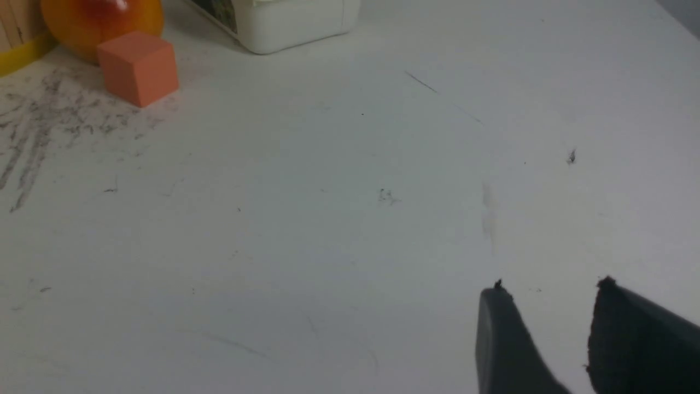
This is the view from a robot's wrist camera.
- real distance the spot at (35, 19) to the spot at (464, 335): 37 cm.
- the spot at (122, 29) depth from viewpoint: 36 cm.
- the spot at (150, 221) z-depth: 28 cm.
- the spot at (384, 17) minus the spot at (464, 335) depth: 26 cm.
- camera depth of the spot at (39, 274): 25 cm.
